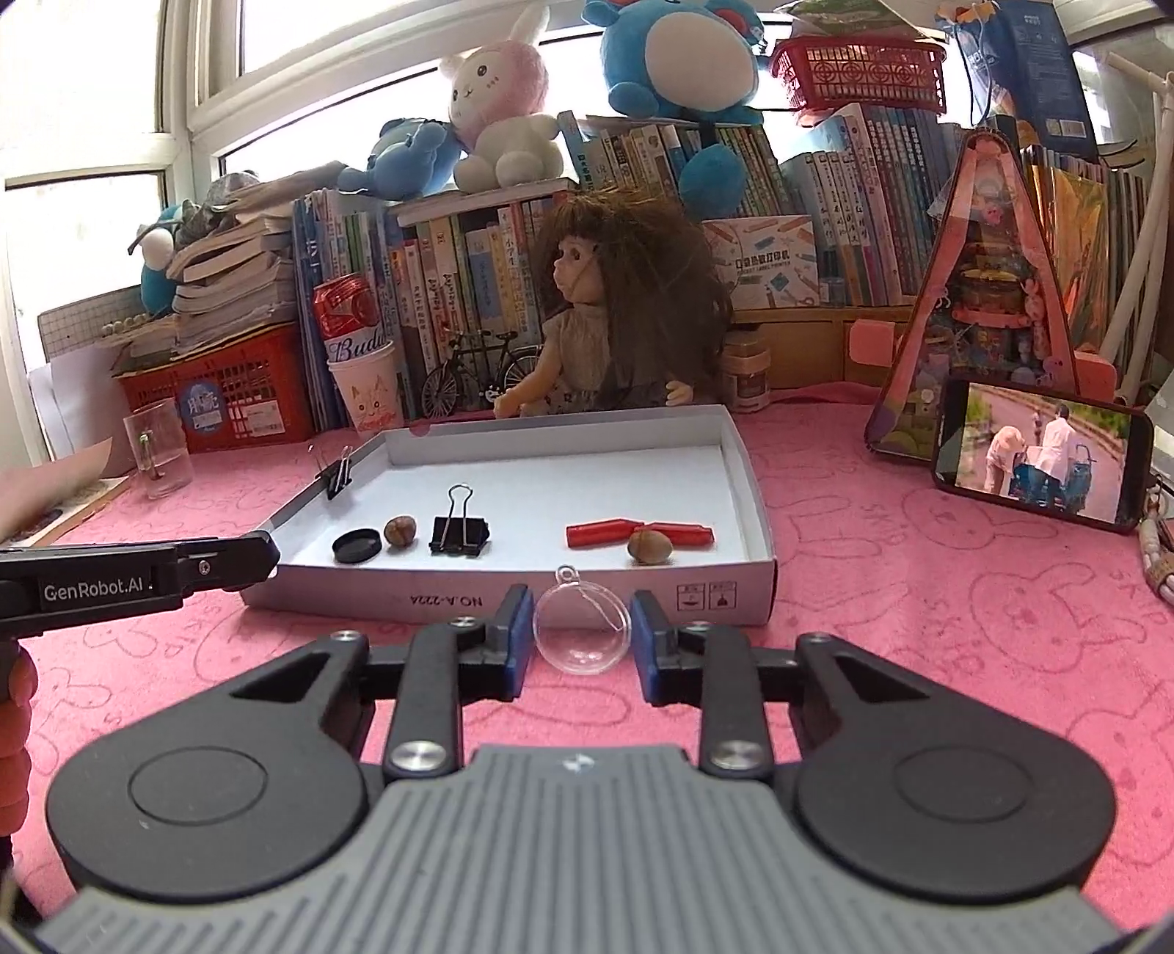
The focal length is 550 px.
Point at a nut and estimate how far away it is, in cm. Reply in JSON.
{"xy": [650, 548], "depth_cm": 28.8}
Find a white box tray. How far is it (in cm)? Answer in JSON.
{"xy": [670, 465], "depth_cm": 40.7}
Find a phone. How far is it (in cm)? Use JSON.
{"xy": [1029, 448], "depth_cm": 27.1}
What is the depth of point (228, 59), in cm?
67.1
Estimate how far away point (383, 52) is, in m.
0.63
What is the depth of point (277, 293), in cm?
56.3
